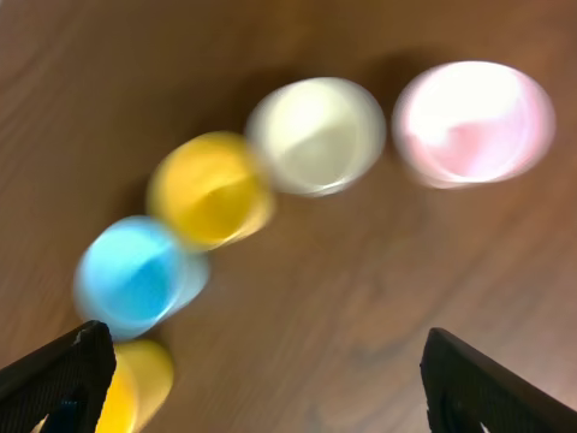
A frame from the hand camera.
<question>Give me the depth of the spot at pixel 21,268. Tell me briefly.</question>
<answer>37.5 cm, roughly.</answer>
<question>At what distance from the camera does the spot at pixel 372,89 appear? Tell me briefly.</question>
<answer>33.3 cm.</answer>
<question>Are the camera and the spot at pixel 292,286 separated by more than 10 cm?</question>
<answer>Yep</answer>
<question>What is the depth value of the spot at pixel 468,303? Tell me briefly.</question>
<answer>30.5 cm from the camera.</answer>
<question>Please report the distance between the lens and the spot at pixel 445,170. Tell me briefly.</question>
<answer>Somewhere near 28.9 cm.</answer>
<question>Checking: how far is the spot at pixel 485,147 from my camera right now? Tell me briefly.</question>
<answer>The camera is 28.3 cm from the spot at pixel 485,147.</answer>
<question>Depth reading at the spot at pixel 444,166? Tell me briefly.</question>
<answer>It's roughly 29.2 cm from the lens.</answer>
